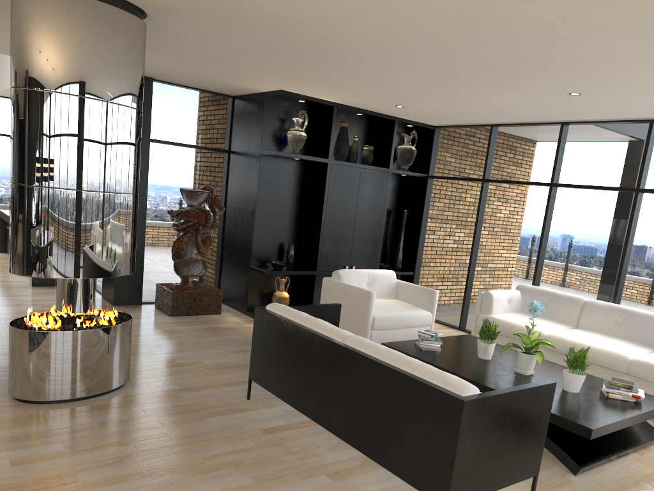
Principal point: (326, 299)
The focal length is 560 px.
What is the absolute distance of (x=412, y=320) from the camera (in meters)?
5.93

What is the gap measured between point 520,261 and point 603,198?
123 cm

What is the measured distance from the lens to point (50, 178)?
361 cm

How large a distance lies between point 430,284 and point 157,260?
12.5 feet

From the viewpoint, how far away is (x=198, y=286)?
281 inches

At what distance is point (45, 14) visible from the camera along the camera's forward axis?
341 cm

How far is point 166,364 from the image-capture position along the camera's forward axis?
16.5 feet

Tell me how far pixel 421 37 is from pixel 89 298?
2.95 m

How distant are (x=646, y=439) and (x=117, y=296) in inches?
227

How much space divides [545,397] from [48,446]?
2896 millimetres

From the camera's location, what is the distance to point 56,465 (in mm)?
3145

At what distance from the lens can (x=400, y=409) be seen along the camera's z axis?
3.06m

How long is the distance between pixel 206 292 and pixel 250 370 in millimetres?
2784

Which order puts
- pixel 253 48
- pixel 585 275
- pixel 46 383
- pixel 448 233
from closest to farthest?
pixel 46 383 < pixel 253 48 < pixel 585 275 < pixel 448 233

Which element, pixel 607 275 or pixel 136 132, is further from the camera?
pixel 607 275

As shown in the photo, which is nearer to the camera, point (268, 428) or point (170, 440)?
point (170, 440)

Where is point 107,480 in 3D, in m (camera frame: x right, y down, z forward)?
(-1.19, 0.98, 3.06)

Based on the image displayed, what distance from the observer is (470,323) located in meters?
7.66

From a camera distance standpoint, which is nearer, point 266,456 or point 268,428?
point 266,456

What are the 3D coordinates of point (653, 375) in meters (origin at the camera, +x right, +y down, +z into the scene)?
(2.83, 0.66, 4.89)

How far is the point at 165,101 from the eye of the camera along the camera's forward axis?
271 inches

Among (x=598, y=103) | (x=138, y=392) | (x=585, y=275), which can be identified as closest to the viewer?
(x=138, y=392)

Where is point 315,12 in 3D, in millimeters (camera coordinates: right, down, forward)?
(-73, -1783, 3506)
